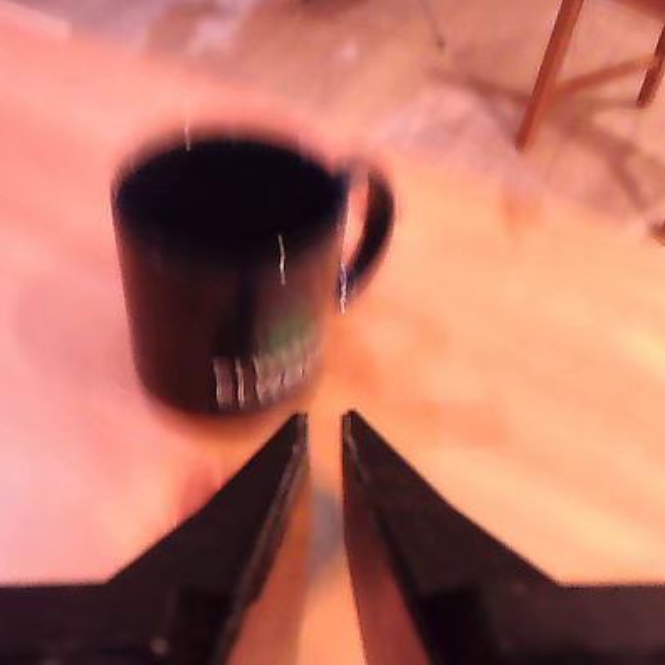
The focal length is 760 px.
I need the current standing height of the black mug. around 3.8 in
